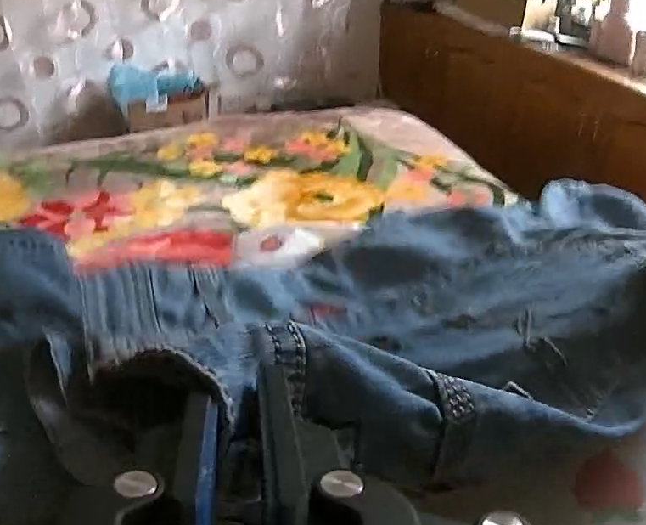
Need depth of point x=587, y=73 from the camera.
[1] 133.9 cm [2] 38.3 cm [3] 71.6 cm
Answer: 1
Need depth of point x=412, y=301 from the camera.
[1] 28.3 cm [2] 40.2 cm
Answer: 1
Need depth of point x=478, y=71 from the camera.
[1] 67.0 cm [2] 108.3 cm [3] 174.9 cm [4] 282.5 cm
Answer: 3
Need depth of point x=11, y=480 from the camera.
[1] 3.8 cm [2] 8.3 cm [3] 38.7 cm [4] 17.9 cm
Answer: 4
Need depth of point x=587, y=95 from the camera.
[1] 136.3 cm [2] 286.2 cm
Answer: 1
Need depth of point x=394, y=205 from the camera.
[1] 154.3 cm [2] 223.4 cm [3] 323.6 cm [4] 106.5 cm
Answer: 4
